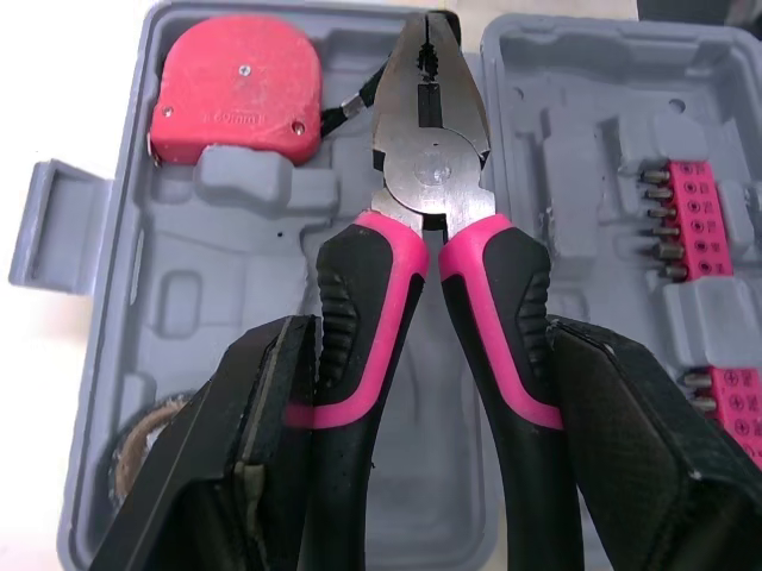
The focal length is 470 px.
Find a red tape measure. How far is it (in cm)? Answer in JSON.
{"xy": [232, 89], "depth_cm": 16.2}
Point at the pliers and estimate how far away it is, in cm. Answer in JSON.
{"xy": [430, 179], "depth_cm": 10.2}
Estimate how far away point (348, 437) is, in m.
0.076
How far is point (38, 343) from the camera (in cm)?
15.9
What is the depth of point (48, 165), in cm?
13.6
